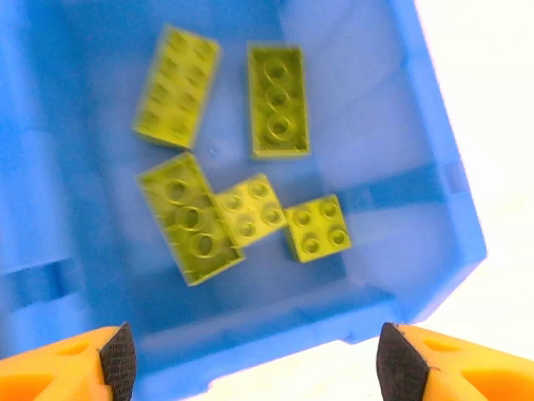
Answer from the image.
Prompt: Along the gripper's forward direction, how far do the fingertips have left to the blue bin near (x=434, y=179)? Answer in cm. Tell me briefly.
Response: The approach depth from the fingertips to the blue bin near (x=434, y=179) is about 8cm.

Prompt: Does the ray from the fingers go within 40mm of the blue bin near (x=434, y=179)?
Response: No.

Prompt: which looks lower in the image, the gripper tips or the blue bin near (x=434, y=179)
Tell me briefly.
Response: In the image, the gripper tips appear lower than the blue bin near (x=434, y=179).

